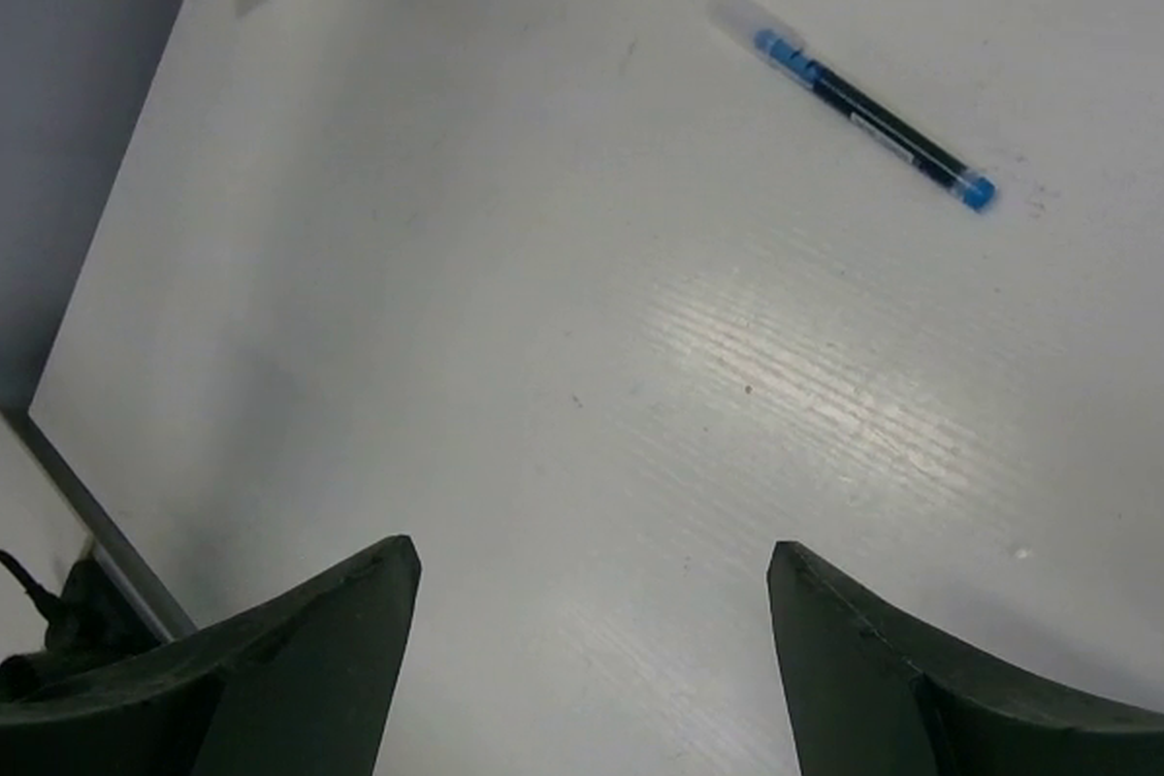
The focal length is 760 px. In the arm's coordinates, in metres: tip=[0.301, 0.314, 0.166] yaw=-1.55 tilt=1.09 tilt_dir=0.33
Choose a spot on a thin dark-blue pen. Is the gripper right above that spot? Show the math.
Thin dark-blue pen: pixel (873, 129)
Spot straight below the gripper: (807, 562)
Gap right in the image ≈ 0.032 m
Gap up in the image ≈ 0.153 m
Image right, in the arm's axes = (cos(yaw), sin(yaw)) = (cos(-1.55), sin(-1.55)) = (0.021, -1.000)
Image up, in the arm's axes = (-sin(yaw), cos(yaw)) = (1.000, 0.021)
Move = gap right · image right + gap up · image up = 0.032 · (0.021, -1.000) + 0.153 · (1.000, 0.021) = (0.154, -0.029) m
Goal = tip + move = (0.301, 0.314) + (0.154, -0.029) = (0.455, 0.285) m
Length of the move = √(0.154² + (-0.029)²) = 0.157 m
Lined up (within 0.02 m)? 0.157 ≥ 0.02, so no
